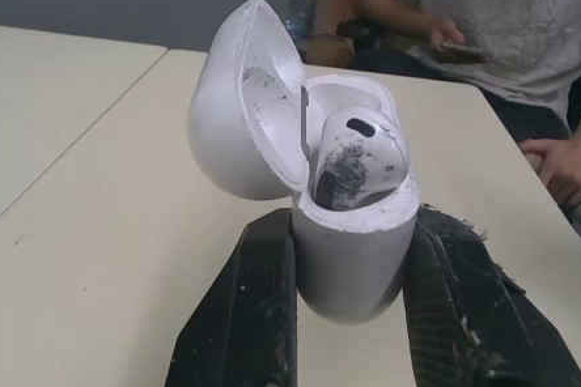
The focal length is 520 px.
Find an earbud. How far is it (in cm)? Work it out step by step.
Location: (363, 154)
Edges: (357, 207), (370, 110)
Apparent size = sqrt((370 - 357)**2 + (207 - 110)**2) = 98 px
Real size ~ 1.5 cm
Distance from the camera = focal length * real size / apparent size = 520 * 1.5 / 98 = 8.0 cm
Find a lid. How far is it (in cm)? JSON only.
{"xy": [246, 123], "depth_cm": 7.2}
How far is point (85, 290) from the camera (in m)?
0.278
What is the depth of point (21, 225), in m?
0.319
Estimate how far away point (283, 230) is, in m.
0.082
